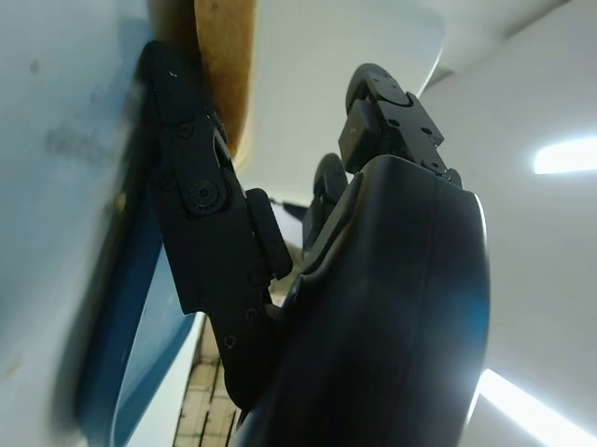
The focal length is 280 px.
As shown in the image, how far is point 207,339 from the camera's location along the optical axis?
129.11 inches

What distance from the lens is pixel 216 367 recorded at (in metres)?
3.203
